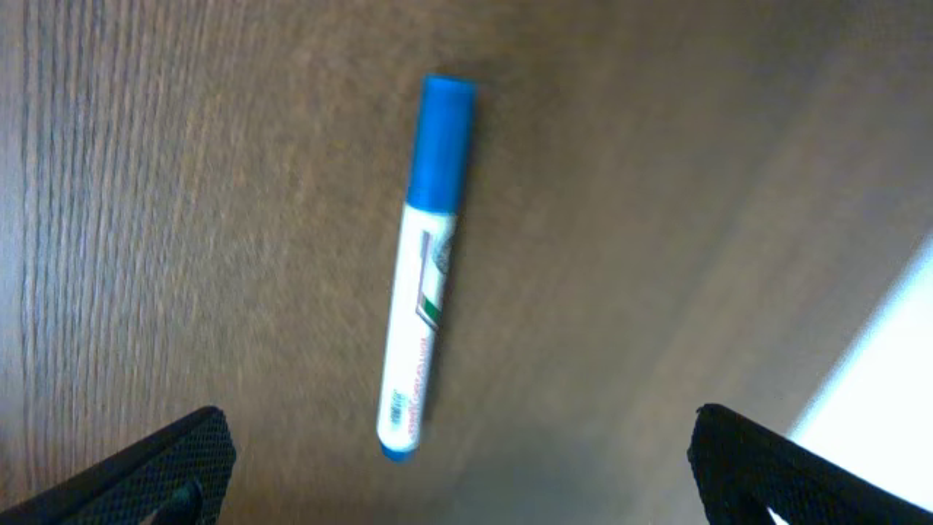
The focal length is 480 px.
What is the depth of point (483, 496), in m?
0.23
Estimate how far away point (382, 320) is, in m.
0.17
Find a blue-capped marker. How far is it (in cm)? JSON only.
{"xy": [448, 96], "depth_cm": 13.6}
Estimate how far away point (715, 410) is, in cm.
8.9
